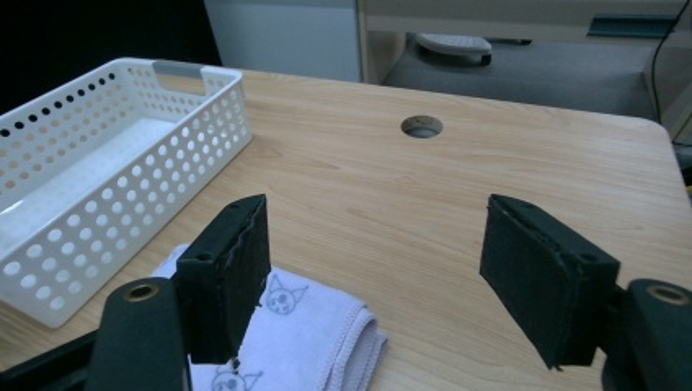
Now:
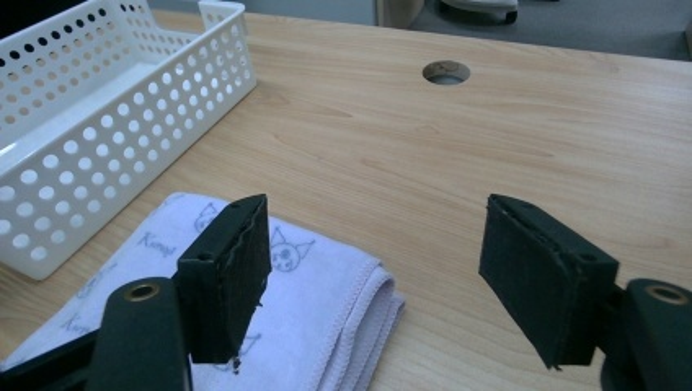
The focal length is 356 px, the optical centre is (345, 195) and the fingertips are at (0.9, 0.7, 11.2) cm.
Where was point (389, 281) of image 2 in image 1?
[372, 320]
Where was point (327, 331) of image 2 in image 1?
[320, 366]
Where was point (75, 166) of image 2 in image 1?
[93, 223]
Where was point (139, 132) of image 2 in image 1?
[149, 189]
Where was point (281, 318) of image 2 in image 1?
[280, 357]
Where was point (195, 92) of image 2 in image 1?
[197, 150]
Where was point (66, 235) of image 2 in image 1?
[81, 285]
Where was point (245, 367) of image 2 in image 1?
out of view
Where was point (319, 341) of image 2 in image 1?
[313, 376]
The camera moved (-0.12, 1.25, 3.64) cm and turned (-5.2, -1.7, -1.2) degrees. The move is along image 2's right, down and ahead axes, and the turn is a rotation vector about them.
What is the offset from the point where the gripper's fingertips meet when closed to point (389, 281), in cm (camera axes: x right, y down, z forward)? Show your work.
Match in image 1: (372, 320)
Lens distortion: small
Corrected for the turn = (372, 320) rotated by (5.2, 1.7, 1.2) degrees = (380, 286)
Shift in x = 380 - 389 = -9 px, too small to triangulate
Depth by eye: about 18.8 cm
Right of the camera = (x - centre x) * depth / focal length = (389 - 345) * 18.8 / 356 = 2.3 cm
Down from the camera = (y - centre y) * depth / focal length = (281 - 195) * 18.8 / 356 = 4.5 cm
Offset = (right, down, depth) - fingertips = (2.3, 4.5, 18.8) - (0.9, 0.7, 11.2) = (1.4, 3.8, 7.6) cm
Between the fingers? no
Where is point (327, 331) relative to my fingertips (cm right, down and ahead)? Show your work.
Match in image 1: (320, 366)
Lens distortion: small
Corrected for the turn = (320, 366) rotated by (5.2, 1.7, 1.2) degrees = (328, 327)
Shift in y = 327 - 331 = -4 px, too small to triangulate
Depth by eye: about 17.4 cm
Right of the camera = (x - centre x) * depth / focal length = (327 - 345) * 17.4 / 356 = -0.9 cm
Down from the camera = (y - centre y) * depth / focal length = (331 - 195) * 17.4 / 356 = 6.6 cm
Offset = (right, down, depth) - fingertips = (-0.9, 6.6, 17.4) - (0.9, 0.7, 11.2) = (-1.8, 5.9, 6.2) cm
Between the fingers? no
